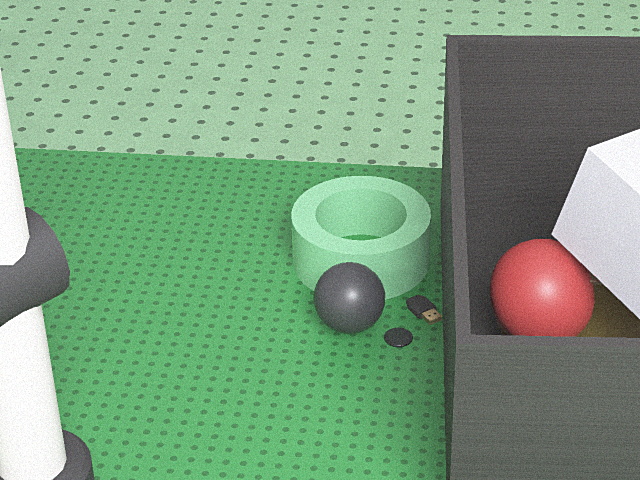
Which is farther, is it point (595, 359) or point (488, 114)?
point (488, 114)

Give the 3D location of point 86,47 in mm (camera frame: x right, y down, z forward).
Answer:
(-509, -420, 3201)

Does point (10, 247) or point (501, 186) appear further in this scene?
point (501, 186)

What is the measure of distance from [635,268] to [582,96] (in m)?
0.245

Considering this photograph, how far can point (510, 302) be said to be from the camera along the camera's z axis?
1.081 m

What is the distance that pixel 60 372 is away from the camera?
1133 millimetres

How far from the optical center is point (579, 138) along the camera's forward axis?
4.104 feet

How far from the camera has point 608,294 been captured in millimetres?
1188

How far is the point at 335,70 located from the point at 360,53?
0.299 ft

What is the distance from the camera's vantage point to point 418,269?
47.50 inches

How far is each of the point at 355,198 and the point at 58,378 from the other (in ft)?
0.981

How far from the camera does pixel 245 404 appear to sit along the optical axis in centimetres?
109.9

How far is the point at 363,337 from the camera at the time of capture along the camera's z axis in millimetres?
1160

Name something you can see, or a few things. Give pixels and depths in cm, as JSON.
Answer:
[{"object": "coin", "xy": [398, 337], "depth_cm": 115.6}, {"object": "ball", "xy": [349, 298], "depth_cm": 112.7}]

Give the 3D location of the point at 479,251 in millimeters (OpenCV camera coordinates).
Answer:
(135, 10, 1246)

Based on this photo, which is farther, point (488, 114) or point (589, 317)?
point (488, 114)

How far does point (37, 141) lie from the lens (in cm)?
288.5

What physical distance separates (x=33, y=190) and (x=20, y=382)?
438 mm
